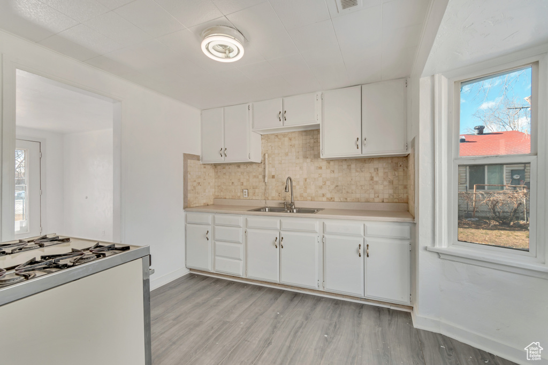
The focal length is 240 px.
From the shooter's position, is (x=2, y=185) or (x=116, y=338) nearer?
(x=116, y=338)

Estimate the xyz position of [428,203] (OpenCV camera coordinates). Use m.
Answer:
(1.26, 0.17, 1.98)

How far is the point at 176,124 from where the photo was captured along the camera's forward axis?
3131 mm

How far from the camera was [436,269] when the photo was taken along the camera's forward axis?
6.43 ft

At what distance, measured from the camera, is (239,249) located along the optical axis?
2.94m

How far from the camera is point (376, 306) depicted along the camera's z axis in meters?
2.38

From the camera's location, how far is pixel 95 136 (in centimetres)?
480

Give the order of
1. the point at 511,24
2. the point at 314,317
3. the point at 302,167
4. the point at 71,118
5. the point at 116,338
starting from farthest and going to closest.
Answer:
the point at 71,118
the point at 302,167
the point at 314,317
the point at 511,24
the point at 116,338

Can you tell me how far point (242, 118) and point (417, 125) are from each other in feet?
6.66

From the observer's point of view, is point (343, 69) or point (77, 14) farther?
point (343, 69)

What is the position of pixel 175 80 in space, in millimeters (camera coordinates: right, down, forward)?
(-1012, -1048, 2504)

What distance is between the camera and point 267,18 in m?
1.59

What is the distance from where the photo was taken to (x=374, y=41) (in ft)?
5.97

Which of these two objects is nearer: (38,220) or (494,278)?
(494,278)

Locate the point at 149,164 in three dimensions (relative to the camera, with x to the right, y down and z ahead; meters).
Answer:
(-1.41, -0.20, 2.75)

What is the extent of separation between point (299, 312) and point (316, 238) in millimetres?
713

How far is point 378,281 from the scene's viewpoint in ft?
7.59

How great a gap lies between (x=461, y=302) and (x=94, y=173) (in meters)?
5.84

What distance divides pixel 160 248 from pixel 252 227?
3.65 feet

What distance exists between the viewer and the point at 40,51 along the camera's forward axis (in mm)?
1876

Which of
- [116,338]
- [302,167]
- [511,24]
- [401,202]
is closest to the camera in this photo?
[116,338]

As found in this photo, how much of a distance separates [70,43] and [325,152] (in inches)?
95.3

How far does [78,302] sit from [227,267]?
2.15 metres
